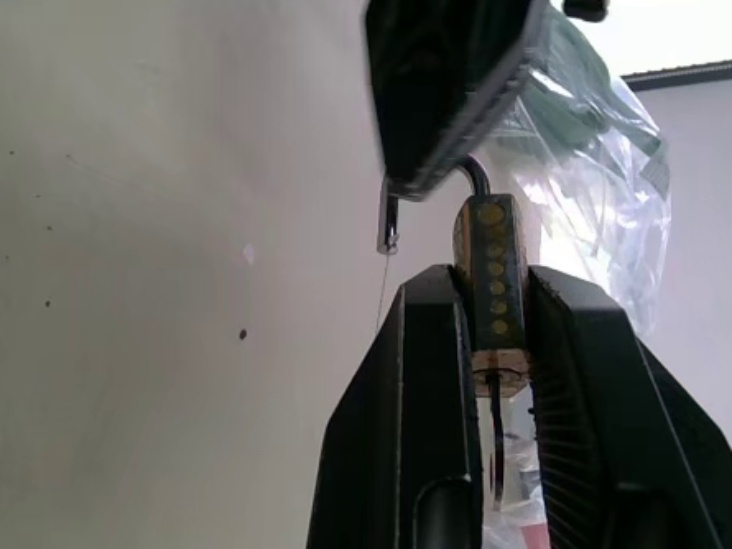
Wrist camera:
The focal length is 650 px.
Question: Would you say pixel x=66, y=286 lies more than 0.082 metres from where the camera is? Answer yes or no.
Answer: Yes

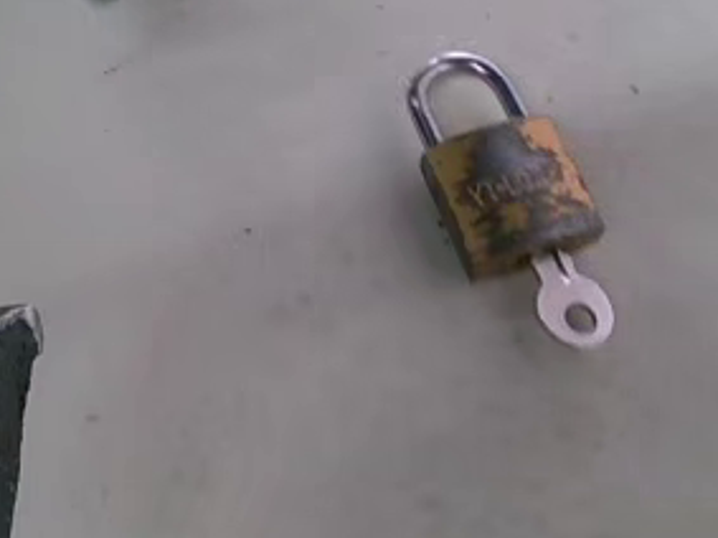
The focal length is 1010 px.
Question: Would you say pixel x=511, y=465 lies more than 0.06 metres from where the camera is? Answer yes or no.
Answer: Yes

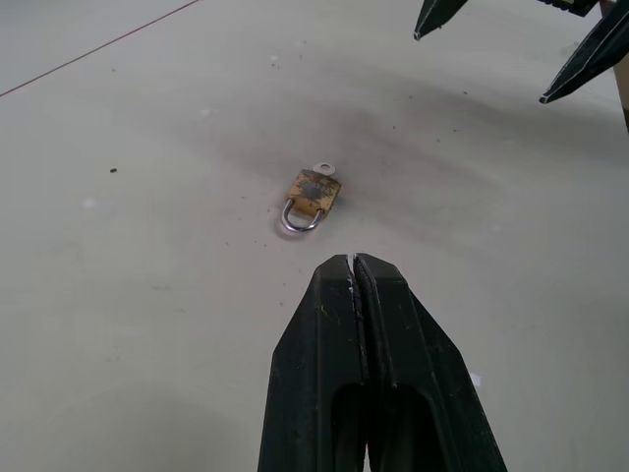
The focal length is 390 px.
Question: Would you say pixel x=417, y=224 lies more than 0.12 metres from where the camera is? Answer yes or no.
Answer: Yes

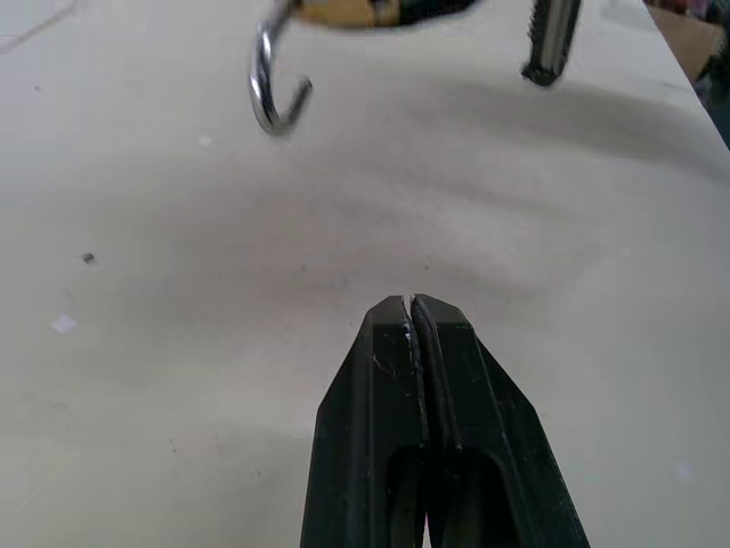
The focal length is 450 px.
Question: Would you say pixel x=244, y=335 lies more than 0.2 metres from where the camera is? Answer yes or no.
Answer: No

